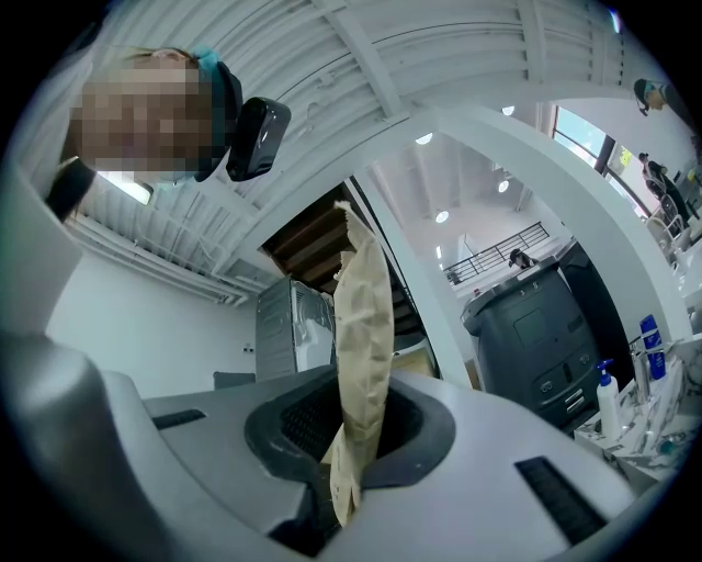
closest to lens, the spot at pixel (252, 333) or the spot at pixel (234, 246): The spot at pixel (234, 246).
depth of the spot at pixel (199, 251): 1.84 metres.
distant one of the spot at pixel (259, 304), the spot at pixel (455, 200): The spot at pixel (455, 200).
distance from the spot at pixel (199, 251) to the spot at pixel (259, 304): 1.54 metres.
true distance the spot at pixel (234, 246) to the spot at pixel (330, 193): 1.27 metres.
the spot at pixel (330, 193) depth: 1.73 metres.
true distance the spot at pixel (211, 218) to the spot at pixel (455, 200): 5.72 metres.
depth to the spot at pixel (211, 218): 1.54 metres.
